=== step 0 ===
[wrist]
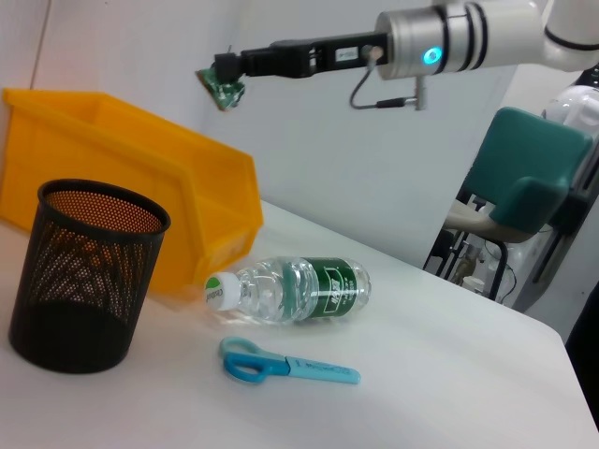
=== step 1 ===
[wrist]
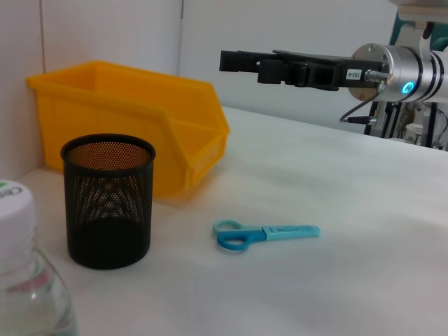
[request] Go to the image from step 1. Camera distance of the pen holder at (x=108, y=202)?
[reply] The pen holder at (x=108, y=202) is at a depth of 372 mm.
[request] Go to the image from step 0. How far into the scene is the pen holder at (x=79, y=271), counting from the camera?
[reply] The distance from the camera to the pen holder at (x=79, y=271) comes out to 347 mm.
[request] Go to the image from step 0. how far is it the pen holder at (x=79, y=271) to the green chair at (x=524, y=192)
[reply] Measured point to point, the pen holder at (x=79, y=271) and the green chair at (x=524, y=192) are 1192 mm apart.
